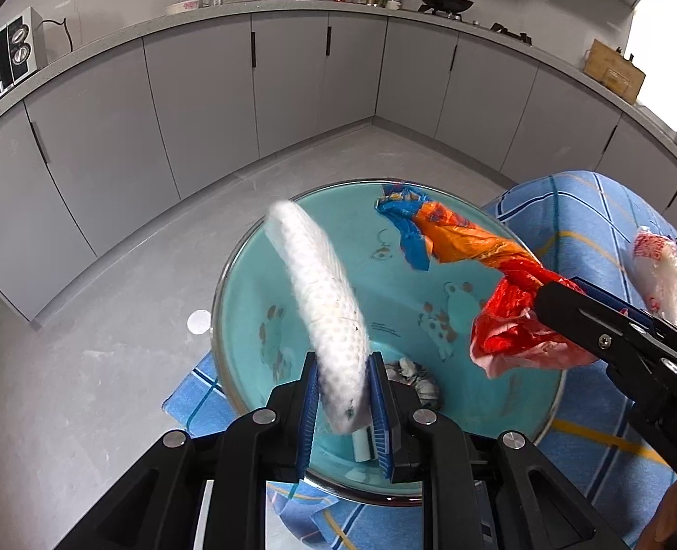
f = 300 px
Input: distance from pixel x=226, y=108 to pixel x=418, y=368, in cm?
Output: about 105.4 centimetres
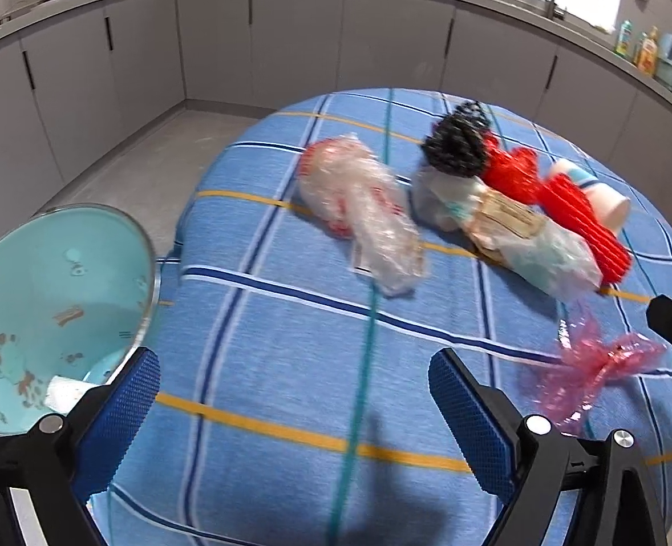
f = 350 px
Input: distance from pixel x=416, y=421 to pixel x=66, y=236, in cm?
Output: about 33.6 centimetres
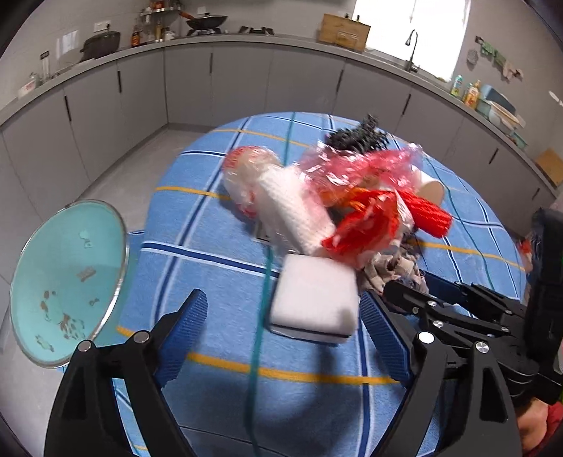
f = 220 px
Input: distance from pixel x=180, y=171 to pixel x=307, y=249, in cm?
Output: about 18.4 centimetres
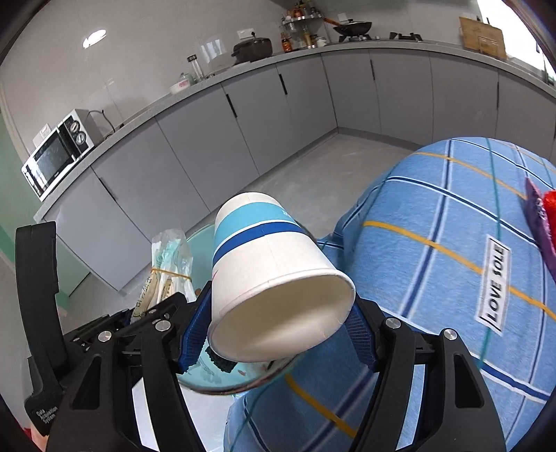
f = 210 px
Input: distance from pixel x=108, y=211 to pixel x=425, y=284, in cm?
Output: about 119.2 centimetres
